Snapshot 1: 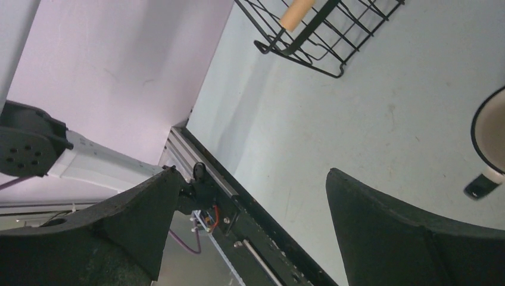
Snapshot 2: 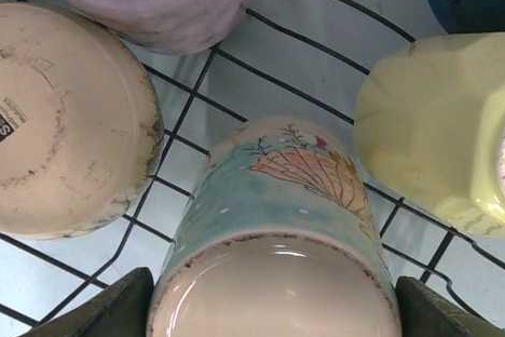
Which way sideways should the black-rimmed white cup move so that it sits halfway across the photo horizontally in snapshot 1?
left

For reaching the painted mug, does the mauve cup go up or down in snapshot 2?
down

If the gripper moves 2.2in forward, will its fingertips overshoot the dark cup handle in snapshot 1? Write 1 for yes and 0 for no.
1

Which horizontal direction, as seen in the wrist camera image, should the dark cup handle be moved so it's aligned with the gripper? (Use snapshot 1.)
left

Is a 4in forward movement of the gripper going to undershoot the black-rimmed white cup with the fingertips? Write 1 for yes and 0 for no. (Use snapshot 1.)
0

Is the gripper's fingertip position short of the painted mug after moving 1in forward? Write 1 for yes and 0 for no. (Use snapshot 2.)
1

